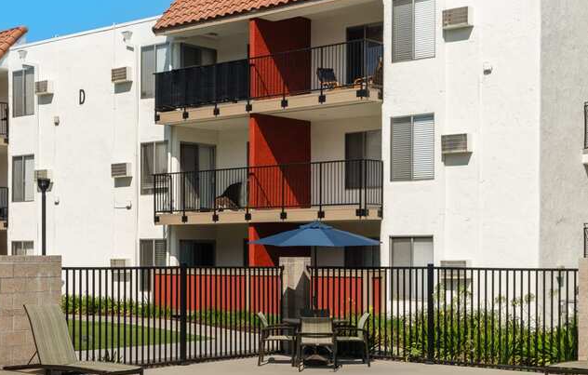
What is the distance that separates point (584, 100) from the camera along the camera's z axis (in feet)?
89.8

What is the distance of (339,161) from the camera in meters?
29.3

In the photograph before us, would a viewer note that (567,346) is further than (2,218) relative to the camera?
No

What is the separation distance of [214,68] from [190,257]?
6050 mm

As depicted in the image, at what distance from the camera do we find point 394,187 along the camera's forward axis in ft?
92.7

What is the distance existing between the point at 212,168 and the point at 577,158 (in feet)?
41.5

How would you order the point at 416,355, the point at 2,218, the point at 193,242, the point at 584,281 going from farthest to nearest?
the point at 2,218, the point at 193,242, the point at 416,355, the point at 584,281

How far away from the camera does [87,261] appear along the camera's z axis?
3670cm

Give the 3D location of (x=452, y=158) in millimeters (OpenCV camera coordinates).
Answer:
(3804, -692, 26980)

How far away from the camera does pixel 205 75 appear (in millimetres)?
32686

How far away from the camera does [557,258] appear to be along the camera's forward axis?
26.1 metres

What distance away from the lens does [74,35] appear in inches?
1474

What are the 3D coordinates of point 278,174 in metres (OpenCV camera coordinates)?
(-0.43, -0.37, 31.64)

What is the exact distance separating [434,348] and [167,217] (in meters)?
15.1

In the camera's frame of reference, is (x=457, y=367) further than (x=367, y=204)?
No

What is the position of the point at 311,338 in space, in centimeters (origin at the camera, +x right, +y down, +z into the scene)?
(29, 255, 1903)

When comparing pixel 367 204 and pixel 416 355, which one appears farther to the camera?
pixel 367 204

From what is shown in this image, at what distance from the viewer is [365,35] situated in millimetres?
31087

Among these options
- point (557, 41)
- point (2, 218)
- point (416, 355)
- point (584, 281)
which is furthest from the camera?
point (2, 218)

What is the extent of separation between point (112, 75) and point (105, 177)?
3.29 metres

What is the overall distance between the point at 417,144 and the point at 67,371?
1479 cm

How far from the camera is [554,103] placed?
85.4 feet

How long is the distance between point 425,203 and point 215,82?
8.17 m
